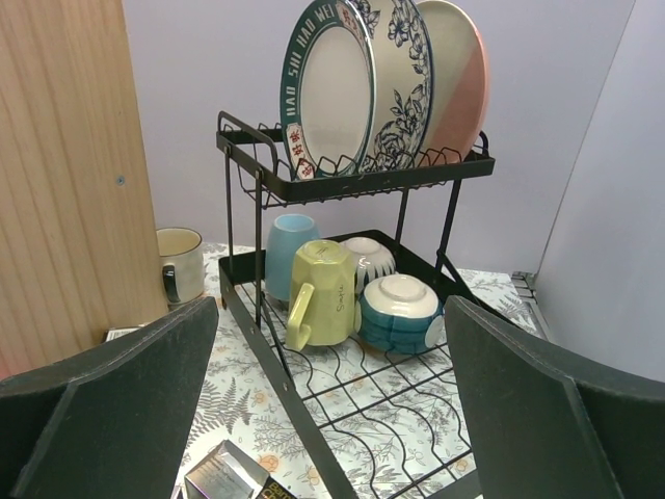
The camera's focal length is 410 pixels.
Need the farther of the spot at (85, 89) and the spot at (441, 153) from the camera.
spot at (441, 153)
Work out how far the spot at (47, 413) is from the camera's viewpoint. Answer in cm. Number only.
6.2
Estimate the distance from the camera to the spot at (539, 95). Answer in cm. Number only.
59.9
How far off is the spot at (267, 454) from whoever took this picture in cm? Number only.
39.3
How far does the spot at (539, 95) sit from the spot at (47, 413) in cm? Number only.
69.1
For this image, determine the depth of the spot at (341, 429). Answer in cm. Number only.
41.7
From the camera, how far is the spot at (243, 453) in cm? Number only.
34.8
